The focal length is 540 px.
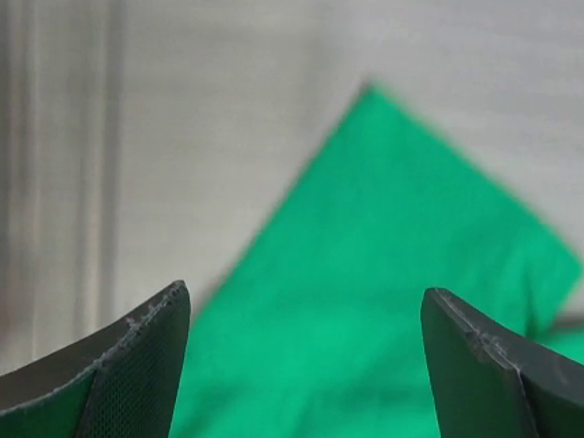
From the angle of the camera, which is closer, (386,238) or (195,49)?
(195,49)

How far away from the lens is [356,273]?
0.956 feet

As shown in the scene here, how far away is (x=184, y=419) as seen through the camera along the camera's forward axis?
11.56 inches

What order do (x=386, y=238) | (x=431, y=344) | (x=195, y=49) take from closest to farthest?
1. (x=431, y=344)
2. (x=195, y=49)
3. (x=386, y=238)

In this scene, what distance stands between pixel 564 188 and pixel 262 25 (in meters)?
0.190

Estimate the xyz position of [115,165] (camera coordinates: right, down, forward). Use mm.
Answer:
(-88, -27, 273)

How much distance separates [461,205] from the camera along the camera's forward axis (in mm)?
291

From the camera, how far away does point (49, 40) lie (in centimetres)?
26.1

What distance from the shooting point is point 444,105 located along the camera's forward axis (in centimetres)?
28.4

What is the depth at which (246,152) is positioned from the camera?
278 millimetres

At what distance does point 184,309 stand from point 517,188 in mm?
221

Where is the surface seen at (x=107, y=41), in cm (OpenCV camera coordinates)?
(-8.9, -8.6, 26.4)

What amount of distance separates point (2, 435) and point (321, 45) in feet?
0.806

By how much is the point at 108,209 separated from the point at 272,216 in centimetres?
8.3

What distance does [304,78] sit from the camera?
0.275 meters

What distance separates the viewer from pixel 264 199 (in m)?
0.283

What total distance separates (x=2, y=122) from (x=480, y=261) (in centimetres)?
25.8

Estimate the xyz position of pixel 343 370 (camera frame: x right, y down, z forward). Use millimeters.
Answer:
(29, 85, 299)

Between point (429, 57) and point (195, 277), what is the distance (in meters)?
0.169

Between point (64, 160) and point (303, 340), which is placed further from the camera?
point (303, 340)

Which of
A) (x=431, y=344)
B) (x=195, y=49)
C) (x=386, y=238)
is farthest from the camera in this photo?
(x=386, y=238)

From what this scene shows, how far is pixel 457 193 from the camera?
290mm

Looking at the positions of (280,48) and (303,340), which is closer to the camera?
(280,48)
